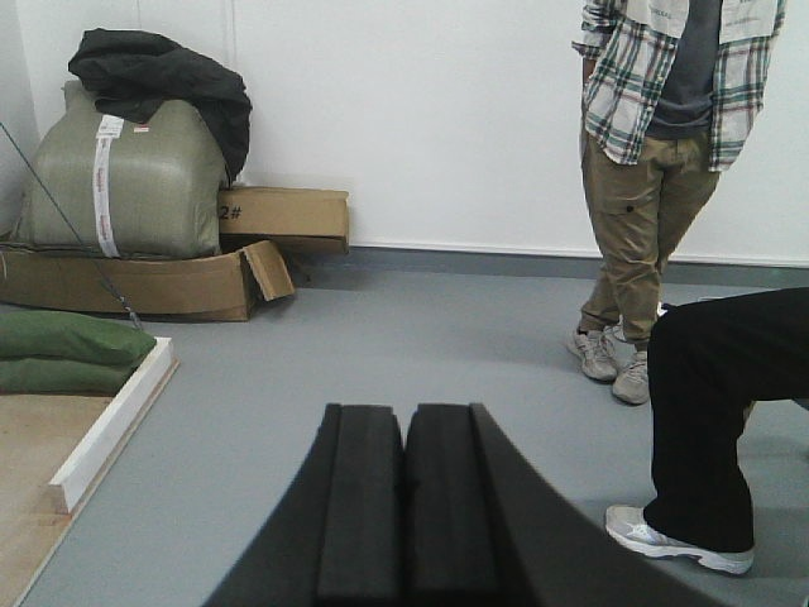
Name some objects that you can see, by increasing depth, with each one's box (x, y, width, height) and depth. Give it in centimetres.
- black pants: [645, 288, 164, 263]; 113.5 cm
- white sneaker: [605, 506, 148, 69]; 133.6 cm
- plaid shirt: [573, 0, 213, 171]; 148.5 cm
- green fabric bag: [0, 310, 157, 59]; 170.2 cm
- green fabric bag: [0, 358, 138, 38]; 170.9 cm
- large green wrapped bundle: [0, 310, 157, 85]; 171.3 cm
- khaki pants: [579, 134, 140, 210]; 171.8 cm
- white sneaker: [612, 352, 38, 53]; 188.0 cm
- white sneaker: [566, 330, 52, 52]; 200.8 cm
- large green wrapped bundle: [13, 81, 215, 178]; 206.9 cm
- black jacket: [68, 29, 184, 152]; 214.5 cm
- brown cardboard box: [0, 240, 295, 80]; 216.8 cm
- brown cardboard box: [219, 187, 130, 67]; 236.5 cm

